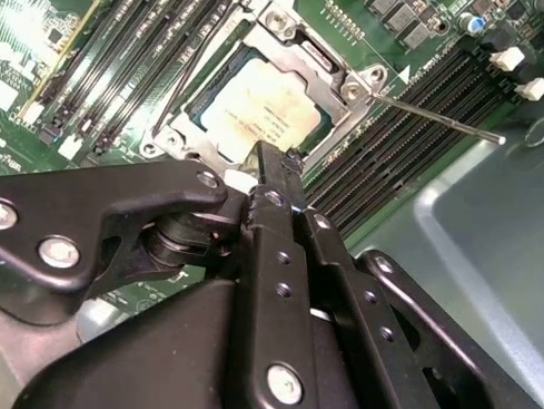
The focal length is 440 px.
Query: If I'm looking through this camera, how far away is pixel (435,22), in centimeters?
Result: ~18.9 cm
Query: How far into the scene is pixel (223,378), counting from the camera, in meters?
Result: ~0.069 m
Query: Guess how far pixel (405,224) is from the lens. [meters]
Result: ~0.229 m
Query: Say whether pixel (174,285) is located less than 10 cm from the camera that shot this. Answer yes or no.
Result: No
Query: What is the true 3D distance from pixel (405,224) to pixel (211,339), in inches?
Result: ~6.8 in
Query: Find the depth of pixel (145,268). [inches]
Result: ~4.3 in
